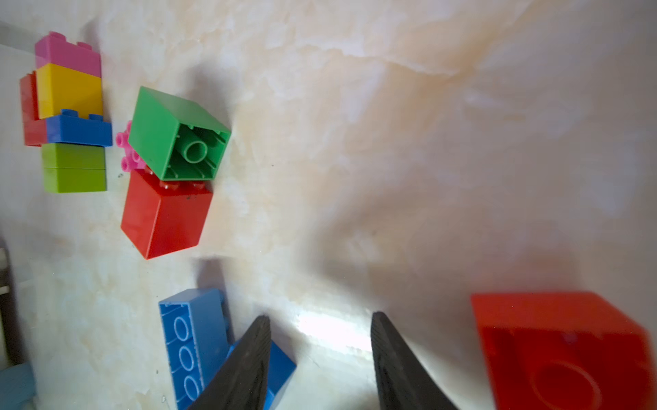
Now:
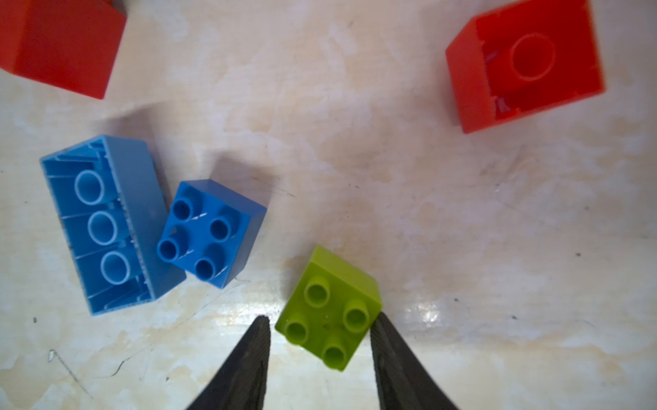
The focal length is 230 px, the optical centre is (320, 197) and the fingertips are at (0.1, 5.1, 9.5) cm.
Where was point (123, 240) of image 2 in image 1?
[196, 370]
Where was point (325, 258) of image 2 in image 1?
out of view
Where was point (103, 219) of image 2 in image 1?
[186, 353]
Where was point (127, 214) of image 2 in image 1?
[197, 355]
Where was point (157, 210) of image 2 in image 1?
[220, 347]
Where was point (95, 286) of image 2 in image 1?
[180, 394]
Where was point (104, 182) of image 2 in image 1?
[188, 328]
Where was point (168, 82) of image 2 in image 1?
[235, 244]
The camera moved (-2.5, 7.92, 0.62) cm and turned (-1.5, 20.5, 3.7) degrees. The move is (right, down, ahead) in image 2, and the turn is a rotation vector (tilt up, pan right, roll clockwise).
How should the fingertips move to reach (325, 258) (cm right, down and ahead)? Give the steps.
Same point in image 1: out of view, so can't triangulate
Depth ≈ 9.7 cm
Right of the camera ≈ 0.2 cm
Down from the camera ≈ 2.4 cm
Offset = (right, down, depth) − fingertips = (0.2, 2.4, 9.7) − (0.1, 5.1, 9.5) = (0.1, -2.7, 0.2) cm
Between the fingers? no
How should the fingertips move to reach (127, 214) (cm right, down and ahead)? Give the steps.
Same point in image 1: (197, 355)
Lens distortion: small
With the camera's turn undone = (197, 355) rotated by (1.5, -20.5, -3.7) degrees = (80, 407)
Shift in y = 407 − 214 = 193 px
Pixels from centre = 407 − 197 = 210 px
Depth = (focal length × move down − pixels from centre × move ahead) / shift = (230 × 7.92 − 210 × 0.62) / 193 = (1821.6 − 130.2) / 193 = 1691.4 / 193 = 8.8 cm
Right of the camera = (x − centre x) × depth / focal length = (127 − 320) × 8.8 / 230 = -7.4 cm
Down from the camera = (y − centre y) × depth / focal length = (214 − 197) × 8.8 / 230 = 0.7 cm
Offset = (right, down, depth) − fingertips = (-7.4, 0.7, 8.8) − (0.1, 5.1, 9.5) = (-7.5, -4.4, -0.7) cm
Between the fingers? no
